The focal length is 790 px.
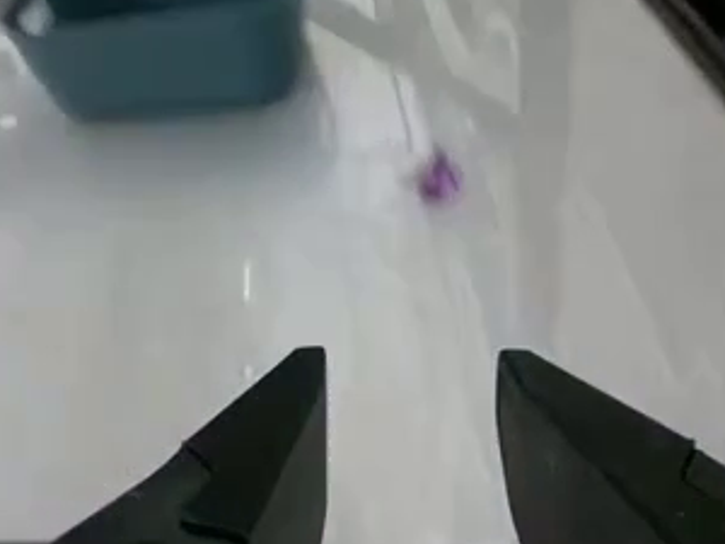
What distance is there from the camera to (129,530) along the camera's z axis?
59mm

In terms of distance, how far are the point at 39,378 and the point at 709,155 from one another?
0.292m

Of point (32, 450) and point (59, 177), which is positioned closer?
point (32, 450)

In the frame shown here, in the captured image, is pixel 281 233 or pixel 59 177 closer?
pixel 281 233

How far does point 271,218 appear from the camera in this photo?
0.346 meters

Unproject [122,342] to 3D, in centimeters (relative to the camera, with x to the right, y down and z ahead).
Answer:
(-9.5, 2.7, 30.7)

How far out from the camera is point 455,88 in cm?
39.6

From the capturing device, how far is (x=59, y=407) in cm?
28.9

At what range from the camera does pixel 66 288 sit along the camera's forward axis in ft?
1.085

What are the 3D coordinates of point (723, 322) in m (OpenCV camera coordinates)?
(0.128, 0.018, 0.280)

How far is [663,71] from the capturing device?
386 mm

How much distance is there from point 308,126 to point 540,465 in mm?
318

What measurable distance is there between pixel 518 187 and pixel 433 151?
4.5 cm

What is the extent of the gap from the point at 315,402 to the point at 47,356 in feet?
0.819

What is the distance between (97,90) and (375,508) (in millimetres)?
264

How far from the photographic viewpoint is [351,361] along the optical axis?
288 millimetres

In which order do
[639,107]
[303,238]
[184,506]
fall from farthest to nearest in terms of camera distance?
[639,107] → [303,238] → [184,506]

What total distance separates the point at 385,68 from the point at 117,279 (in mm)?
182

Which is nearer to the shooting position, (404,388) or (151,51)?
(404,388)

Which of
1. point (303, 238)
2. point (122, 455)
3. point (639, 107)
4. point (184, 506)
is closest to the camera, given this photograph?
point (184, 506)

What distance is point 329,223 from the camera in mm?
340

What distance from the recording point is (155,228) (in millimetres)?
351

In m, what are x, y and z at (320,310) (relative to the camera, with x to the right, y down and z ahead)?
(-0.017, 0.015, 0.307)
